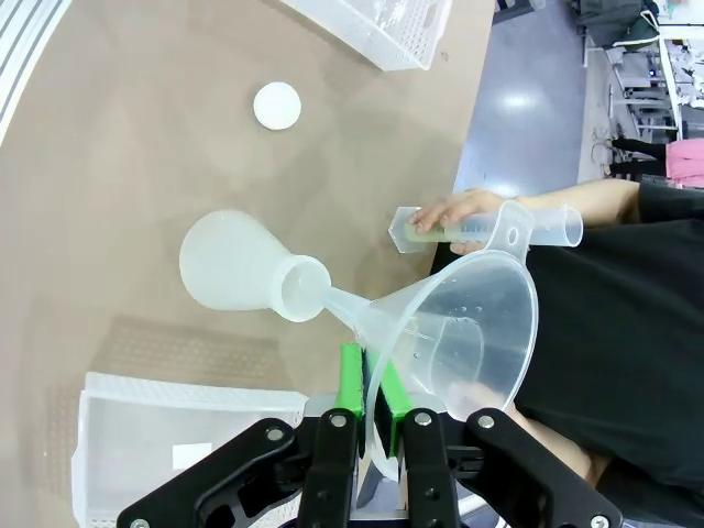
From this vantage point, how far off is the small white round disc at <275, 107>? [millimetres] About 408 mm.
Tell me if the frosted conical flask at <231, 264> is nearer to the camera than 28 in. Yes.
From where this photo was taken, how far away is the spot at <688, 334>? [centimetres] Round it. About 36 cm.
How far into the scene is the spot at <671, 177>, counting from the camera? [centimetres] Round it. About 274 cm.
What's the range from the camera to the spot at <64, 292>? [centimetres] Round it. About 31 cm.
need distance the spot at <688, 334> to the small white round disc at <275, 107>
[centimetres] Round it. About 55 cm.
